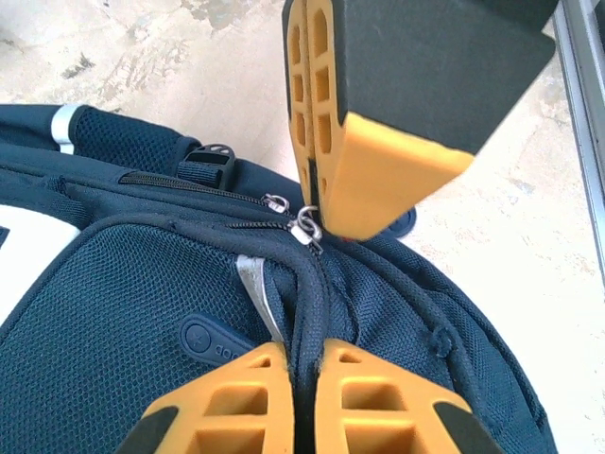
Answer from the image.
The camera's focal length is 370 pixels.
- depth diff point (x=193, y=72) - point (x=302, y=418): 10.4 in.
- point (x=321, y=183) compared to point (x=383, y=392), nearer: Point (x=383, y=392).
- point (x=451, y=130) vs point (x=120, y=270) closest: Point (x=451, y=130).
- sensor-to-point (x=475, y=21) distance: 2.8 in.
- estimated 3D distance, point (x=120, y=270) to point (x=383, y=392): 4.1 in.
